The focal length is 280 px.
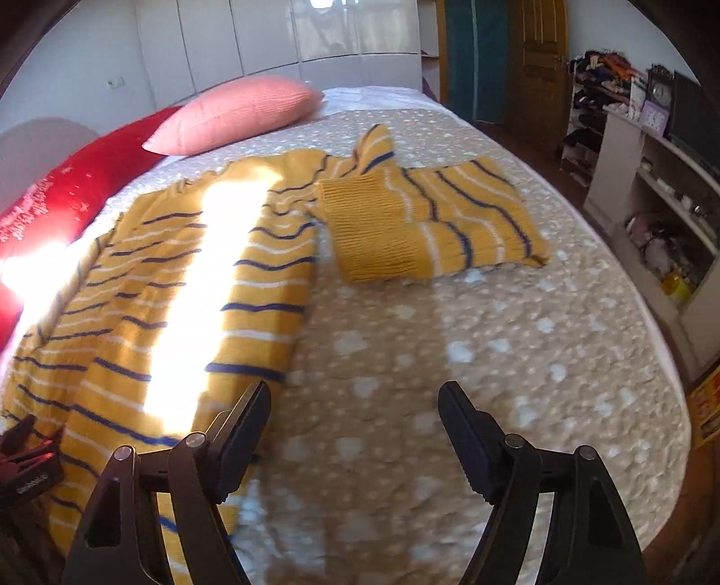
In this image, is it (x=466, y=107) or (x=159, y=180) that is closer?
(x=159, y=180)

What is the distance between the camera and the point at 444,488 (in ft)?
0.319

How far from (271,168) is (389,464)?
0.324 m

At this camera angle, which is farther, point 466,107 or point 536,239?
point 466,107

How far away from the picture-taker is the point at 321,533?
90mm

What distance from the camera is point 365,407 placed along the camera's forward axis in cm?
12.6

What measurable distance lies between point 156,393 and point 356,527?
13.6 centimetres

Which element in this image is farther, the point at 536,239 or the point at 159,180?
the point at 159,180

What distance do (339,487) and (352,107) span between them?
803 mm

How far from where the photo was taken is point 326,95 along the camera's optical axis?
2.641 feet

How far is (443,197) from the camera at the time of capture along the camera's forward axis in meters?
0.187

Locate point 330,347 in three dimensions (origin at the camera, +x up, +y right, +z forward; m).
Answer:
(-0.020, -0.014, 0.149)

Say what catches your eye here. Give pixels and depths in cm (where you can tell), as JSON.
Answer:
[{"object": "wooden door", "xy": [536, 59]}, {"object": "beige dotted bedspread", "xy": [495, 360], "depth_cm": 13.2}]

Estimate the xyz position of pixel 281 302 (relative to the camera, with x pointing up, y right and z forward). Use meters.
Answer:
(0.005, -0.044, 0.161)

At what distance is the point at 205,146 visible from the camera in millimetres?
486

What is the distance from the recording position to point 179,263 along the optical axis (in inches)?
8.18

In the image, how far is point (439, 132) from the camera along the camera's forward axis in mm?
383
